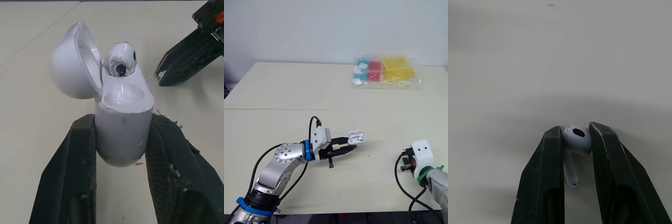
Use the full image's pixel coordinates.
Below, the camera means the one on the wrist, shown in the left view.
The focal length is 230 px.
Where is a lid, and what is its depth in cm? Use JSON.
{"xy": [70, 63], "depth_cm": 7.2}
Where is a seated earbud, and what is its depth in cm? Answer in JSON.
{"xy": [119, 60], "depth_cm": 8.4}
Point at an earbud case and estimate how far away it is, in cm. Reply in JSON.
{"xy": [124, 136], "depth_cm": 7.8}
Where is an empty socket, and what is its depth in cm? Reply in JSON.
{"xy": [125, 99], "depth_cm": 7.7}
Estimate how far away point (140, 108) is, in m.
0.075
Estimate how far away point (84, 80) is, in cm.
7.5
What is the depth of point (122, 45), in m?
0.087
